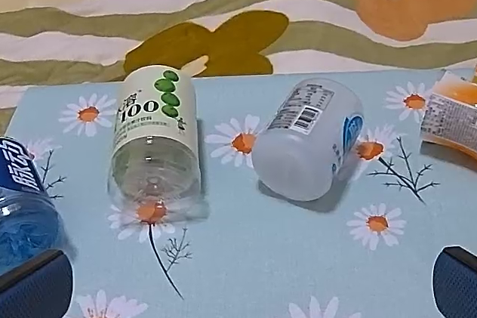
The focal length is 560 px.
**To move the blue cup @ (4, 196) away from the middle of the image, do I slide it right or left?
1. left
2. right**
1

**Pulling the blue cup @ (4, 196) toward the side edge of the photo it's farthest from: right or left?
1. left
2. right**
2

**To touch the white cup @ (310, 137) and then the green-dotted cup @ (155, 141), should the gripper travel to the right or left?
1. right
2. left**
2

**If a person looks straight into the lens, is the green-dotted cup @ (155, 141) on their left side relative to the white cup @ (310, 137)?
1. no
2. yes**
1

